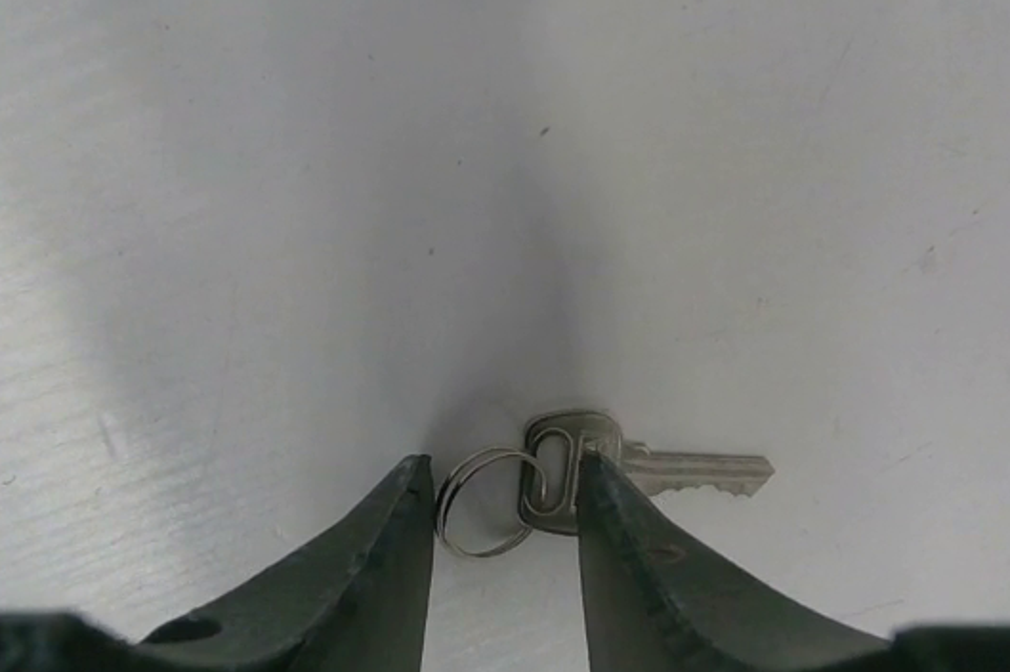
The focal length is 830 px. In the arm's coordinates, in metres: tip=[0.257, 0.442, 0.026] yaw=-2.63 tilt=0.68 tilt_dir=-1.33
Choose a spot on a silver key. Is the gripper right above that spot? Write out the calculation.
Silver key: pixel (663, 472)
Going straight down, the gripper lands at: (495, 458)
Gap right in the picture ≈ 0.034 m
Gap up in the picture ≈ -0.007 m
Picture right, in the arm's axes = (cos(yaw), sin(yaw)) = (cos(-2.63), sin(-2.63)) = (-0.872, -0.490)
Picture up, in the arm's axes = (-sin(yaw), cos(yaw)) = (0.490, -0.872)
Move = gap right × picture right + gap up × picture up = 0.034 × (-0.872, -0.490) + (-0.007) × (0.490, -0.872) = (-0.033, -0.011) m
New position = tip + move = (0.257, 0.442) + (-0.033, -0.011) = (0.224, 0.431) m
Length of the move = √((-0.033)² + (-0.011)²) = 0.035 m
Lined up (within 0.02 m)? 0.035 ≥ 0.02, so no
